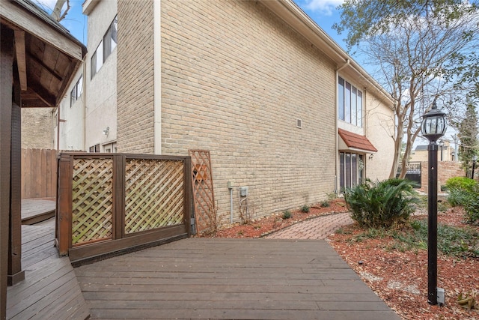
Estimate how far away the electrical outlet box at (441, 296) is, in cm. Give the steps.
Edge pixels: (440, 287), (440, 305)
Real size ≈ 18.4 cm
Apparent size = 305 − 287 = 18 px
Focal length ≈ 250 px
Depth = focal length × real size ÷ apparent size = 250 × 18.4 ÷ 18 = 255.6 cm
